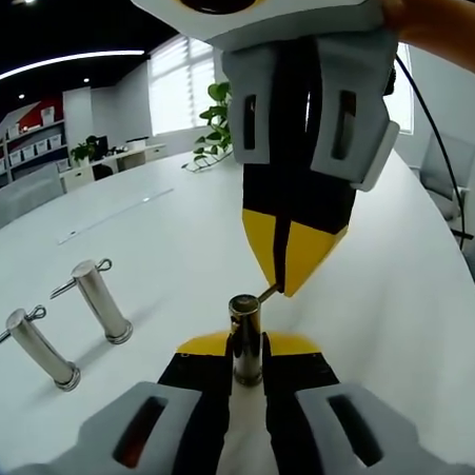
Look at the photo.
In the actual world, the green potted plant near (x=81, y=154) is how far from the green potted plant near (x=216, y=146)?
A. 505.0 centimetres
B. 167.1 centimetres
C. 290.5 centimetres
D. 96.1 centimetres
C.
